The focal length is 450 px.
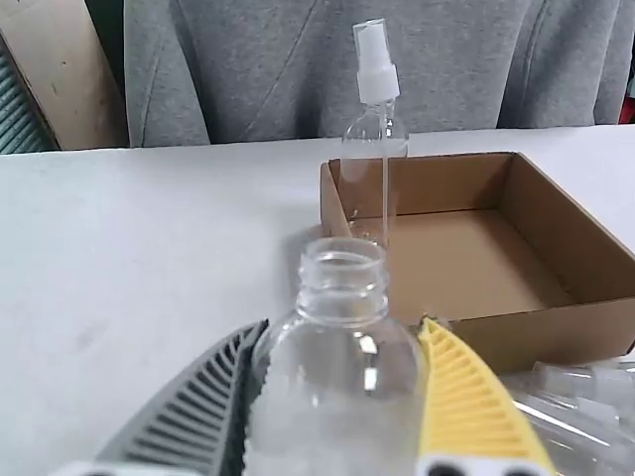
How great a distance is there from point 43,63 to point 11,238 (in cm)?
103.6

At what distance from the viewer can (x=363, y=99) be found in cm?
28.6

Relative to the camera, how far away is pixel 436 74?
1.735 ft

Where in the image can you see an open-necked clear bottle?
(342, 368)

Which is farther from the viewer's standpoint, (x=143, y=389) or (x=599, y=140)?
(x=599, y=140)

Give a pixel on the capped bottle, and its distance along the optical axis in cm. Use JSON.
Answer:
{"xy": [376, 119], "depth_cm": 28.8}

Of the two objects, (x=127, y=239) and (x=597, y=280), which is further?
(x=127, y=239)

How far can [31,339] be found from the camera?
0.304 metres

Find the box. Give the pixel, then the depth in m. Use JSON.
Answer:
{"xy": [556, 239], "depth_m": 0.340}

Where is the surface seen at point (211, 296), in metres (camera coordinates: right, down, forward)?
(-0.080, 0.042, 0.334)

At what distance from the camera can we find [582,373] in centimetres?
26.1

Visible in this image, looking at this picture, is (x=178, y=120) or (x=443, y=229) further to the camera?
(x=178, y=120)

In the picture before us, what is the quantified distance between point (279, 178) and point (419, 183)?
0.150 m

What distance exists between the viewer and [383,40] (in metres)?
0.270

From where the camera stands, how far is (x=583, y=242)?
0.310 m

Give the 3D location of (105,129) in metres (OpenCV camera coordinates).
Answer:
(-0.701, -0.361, 1.476)

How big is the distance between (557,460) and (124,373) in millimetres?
251

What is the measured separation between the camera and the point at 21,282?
35.0 cm

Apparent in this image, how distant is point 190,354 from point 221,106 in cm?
35.7

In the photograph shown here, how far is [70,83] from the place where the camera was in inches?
51.53
